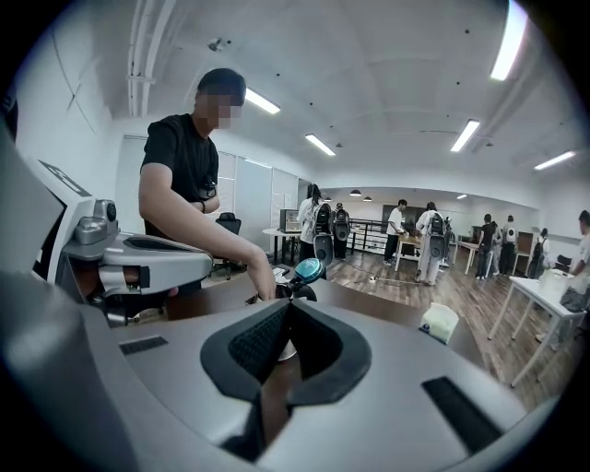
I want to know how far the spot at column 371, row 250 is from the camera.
about 437.9 centimetres
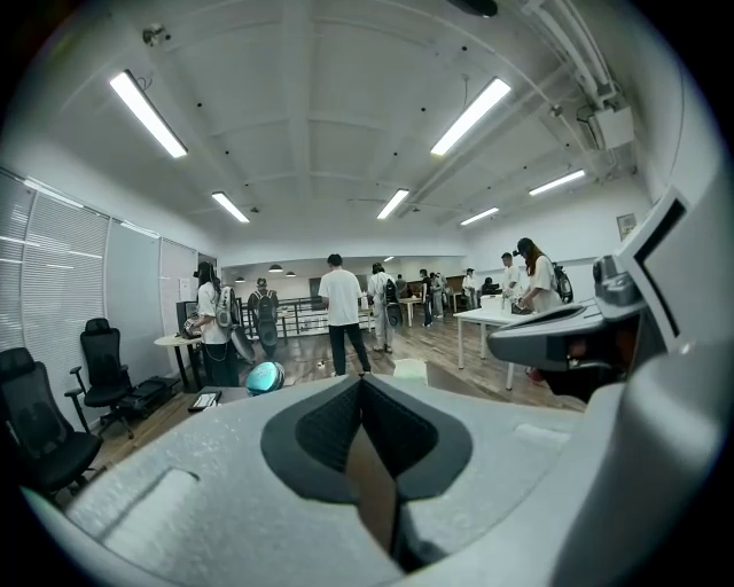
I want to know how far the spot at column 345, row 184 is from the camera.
about 364.7 centimetres
